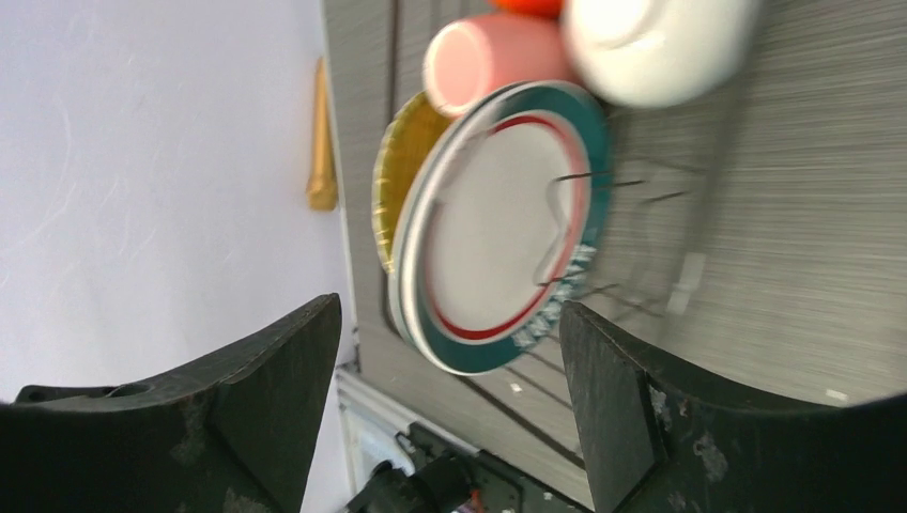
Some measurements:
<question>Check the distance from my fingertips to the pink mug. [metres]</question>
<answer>0.195 meters.</answer>
